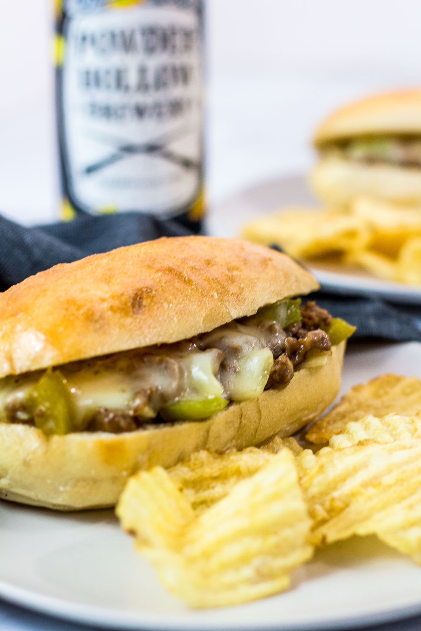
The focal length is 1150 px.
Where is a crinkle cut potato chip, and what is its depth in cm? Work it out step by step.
Pixel: (221, 533)
Edge pixels: (126, 529), (308, 533)
Span in pixels = sqrt((308 - 126)^2 + (533 - 529)^2) = 182 px
Actual span ≈ 5.2 cm
Depth = focal length * actual span / span in pixels = 1150 * 5.2 / 182 = 32.9 cm
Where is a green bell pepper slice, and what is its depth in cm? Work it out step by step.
Pixel: (52, 404)
Edge pixels: (47, 370), (57, 433)
Span in pixels = sqrt((57 - 47)^2 + (433 - 370)^2) = 64 px
Actual span ≈ 2.0 cm
Depth = focal length * actual span / span in pixels = 1150 * 2.0 / 64 = 35.9 cm
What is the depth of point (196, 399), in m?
0.381
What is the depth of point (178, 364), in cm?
38.4
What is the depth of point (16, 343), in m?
0.364
